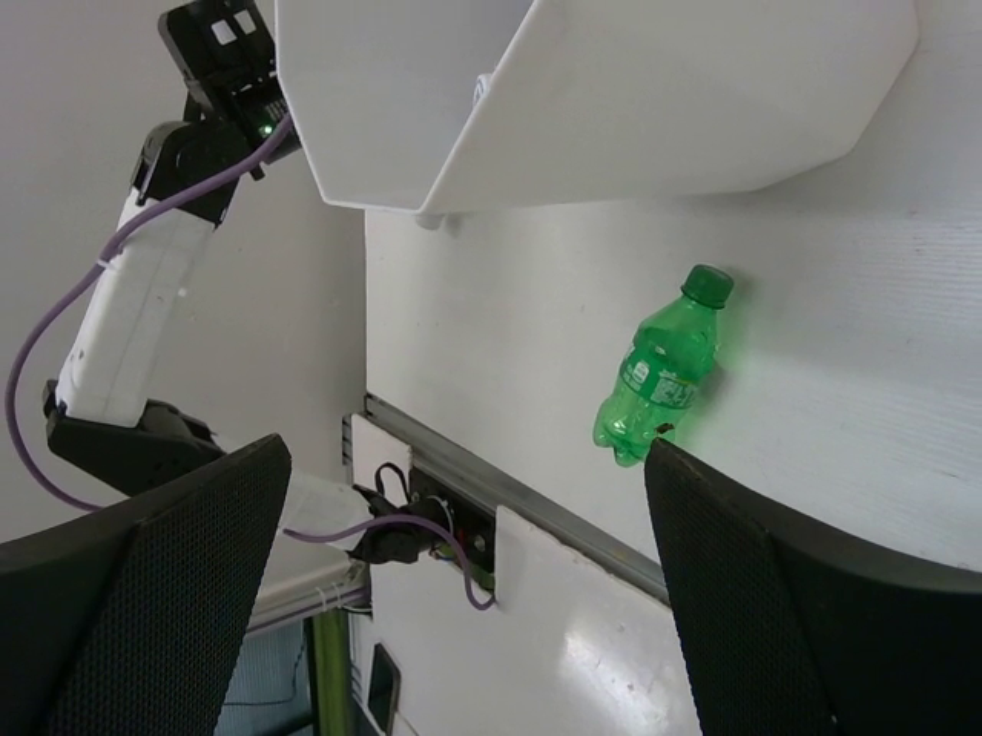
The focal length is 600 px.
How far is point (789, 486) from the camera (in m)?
0.41
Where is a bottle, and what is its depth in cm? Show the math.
Position in the image: (669, 359)
Edge pixels: (618, 462), (715, 269)
Span in pixels = sqrt((715 - 618)**2 + (462 - 269)**2) = 216 px
Physical span ~ 16.1 cm
Depth = focal length * physical span / span in pixels = 600 * 16.1 / 216 = 44.7 cm
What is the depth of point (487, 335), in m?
0.67
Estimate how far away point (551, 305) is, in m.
0.58
